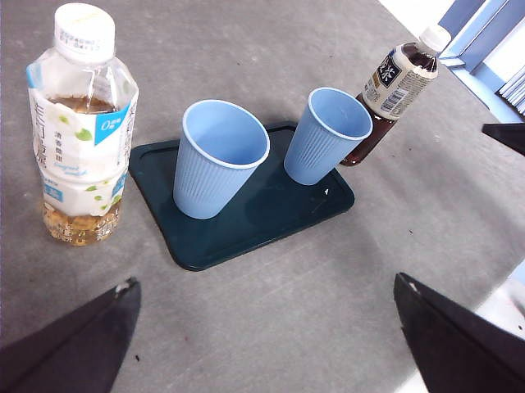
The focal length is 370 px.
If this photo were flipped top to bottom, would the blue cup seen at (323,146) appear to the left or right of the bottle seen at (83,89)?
right

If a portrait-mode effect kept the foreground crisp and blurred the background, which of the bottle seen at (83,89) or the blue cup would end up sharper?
the bottle

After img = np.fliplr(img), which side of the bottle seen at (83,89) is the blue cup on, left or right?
left

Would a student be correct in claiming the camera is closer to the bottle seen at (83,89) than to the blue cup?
yes

